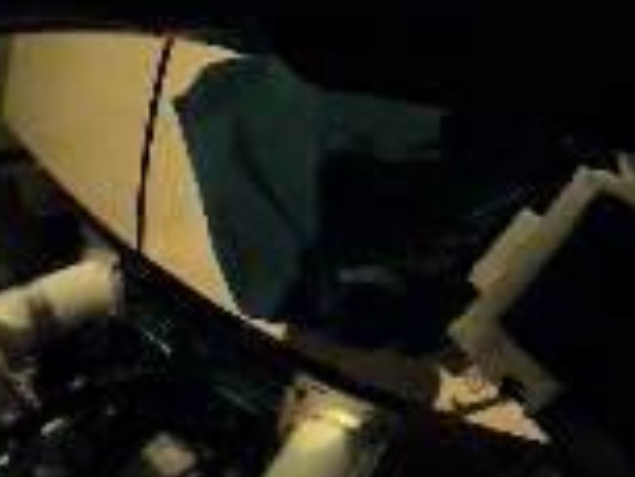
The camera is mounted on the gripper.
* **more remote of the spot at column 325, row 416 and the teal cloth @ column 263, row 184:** the spot at column 325, row 416
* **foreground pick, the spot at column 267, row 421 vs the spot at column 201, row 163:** the spot at column 201, row 163
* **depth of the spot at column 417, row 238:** 19.8cm
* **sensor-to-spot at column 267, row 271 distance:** 25.5cm
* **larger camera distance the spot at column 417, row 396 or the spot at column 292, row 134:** the spot at column 417, row 396
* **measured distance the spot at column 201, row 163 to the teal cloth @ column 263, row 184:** 7.4cm
